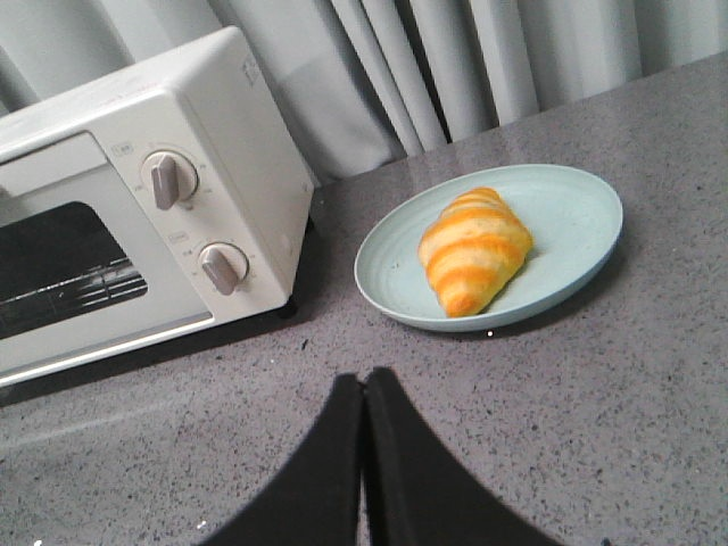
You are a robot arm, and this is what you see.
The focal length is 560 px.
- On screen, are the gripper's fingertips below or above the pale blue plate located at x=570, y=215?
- Below.
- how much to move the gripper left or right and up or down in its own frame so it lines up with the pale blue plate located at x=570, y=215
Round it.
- Right by 16 cm; down by 5 cm.
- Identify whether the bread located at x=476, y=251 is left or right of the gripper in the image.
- Right.
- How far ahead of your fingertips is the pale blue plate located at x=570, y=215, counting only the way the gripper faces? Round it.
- Approximately 31 cm.
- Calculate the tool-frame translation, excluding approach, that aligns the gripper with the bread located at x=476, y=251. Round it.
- Right by 8 cm; down by 6 cm.
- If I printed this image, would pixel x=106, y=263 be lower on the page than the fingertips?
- No.
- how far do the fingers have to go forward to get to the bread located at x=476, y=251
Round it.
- Approximately 26 cm.
